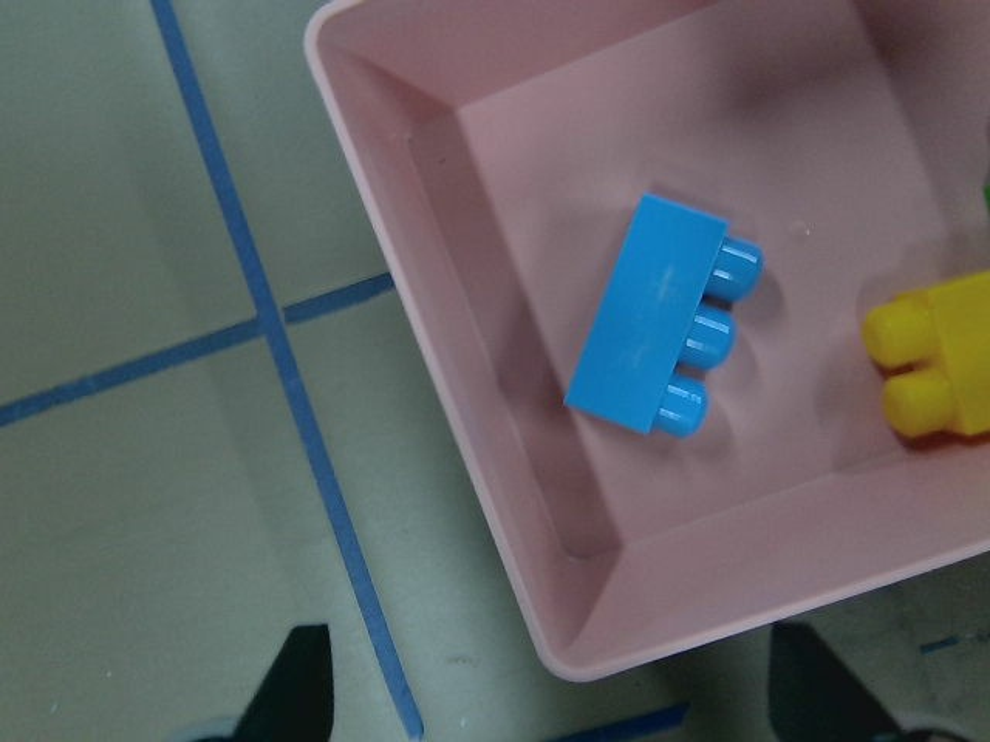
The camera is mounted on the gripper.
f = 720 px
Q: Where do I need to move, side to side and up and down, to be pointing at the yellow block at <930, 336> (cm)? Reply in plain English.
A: The lateral and vertical move bringing the gripper in line with the yellow block at <930, 336> is 16.3 centimeters to the right and 5.8 centimeters up.
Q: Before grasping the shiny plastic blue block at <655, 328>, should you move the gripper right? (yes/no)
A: Yes.
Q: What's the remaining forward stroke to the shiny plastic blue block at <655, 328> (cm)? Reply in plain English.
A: Along the tool axis, the shiny plastic blue block at <655, 328> sits beyond the tool tip by 14.7 centimeters.
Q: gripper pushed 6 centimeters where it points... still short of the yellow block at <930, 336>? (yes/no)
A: Yes.
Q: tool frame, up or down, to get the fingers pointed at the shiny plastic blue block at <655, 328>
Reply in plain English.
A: In the gripper frame, the vertical direction toward the shiny plastic blue block at <655, 328> is up.
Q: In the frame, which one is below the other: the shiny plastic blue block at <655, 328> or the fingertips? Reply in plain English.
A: The fingertips appear below the shiny plastic blue block at <655, 328> in the frame.
